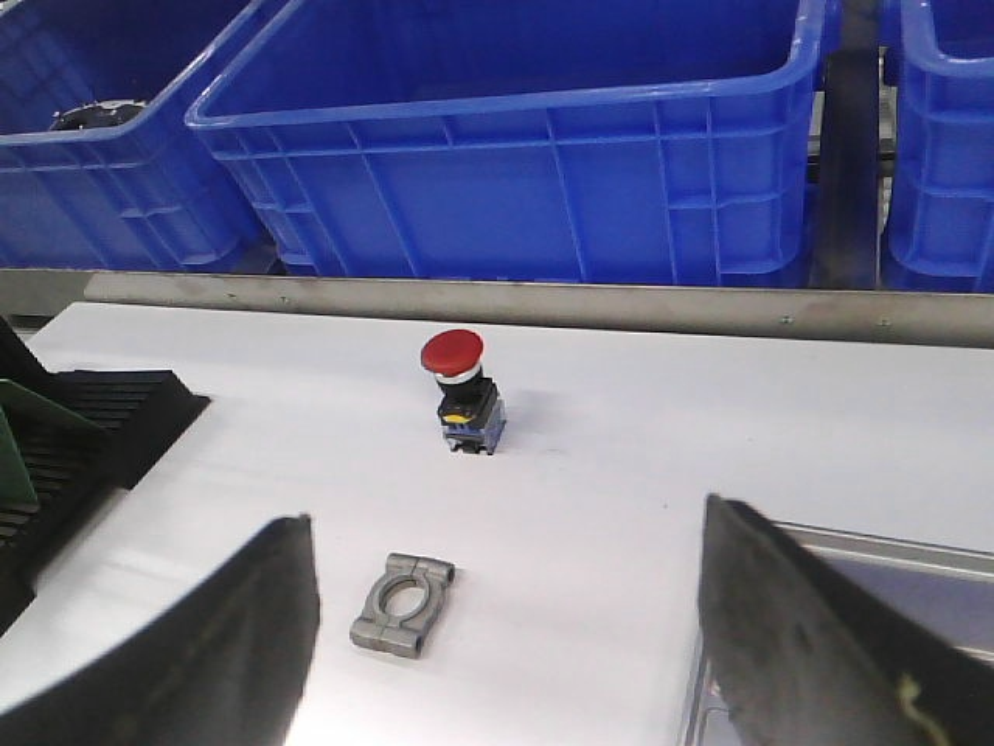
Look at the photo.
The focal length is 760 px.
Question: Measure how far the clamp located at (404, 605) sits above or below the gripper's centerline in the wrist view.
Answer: down by 19.5 cm

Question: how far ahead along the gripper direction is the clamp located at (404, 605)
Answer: 23.6 cm

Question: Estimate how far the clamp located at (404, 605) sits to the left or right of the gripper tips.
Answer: left by 5.1 cm

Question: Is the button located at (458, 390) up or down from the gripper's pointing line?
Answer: down

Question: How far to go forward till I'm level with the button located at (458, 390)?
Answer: 32.2 cm

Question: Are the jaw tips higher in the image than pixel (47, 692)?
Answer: yes

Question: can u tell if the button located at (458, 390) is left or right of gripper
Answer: left

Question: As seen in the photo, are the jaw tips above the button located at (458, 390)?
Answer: no

